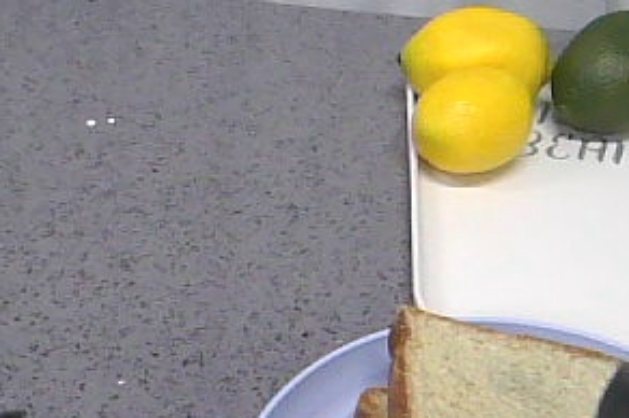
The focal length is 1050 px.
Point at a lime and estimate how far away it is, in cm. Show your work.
Location: (617, 70)
Endpoints: (616, 11), (616, 132)
Size in the image = 132 − 11 = 121 px
Physical size ≈ 7.1 cm
Depth = focal length × physical size ÷ size in the image = 1050 × 7.1 ÷ 121 = 61.6 cm
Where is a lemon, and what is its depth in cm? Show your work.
Location: (474, 119)
Endpoints: (414, 120), (533, 120)
Size in the image = 533 − 414 = 119 px
Physical size ≈ 6.5 cm
Depth = focal length × physical size ÷ size in the image = 1050 × 6.5 ÷ 119 = 57.4 cm
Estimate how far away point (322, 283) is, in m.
0.51
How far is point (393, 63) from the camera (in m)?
0.70
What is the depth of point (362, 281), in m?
0.51
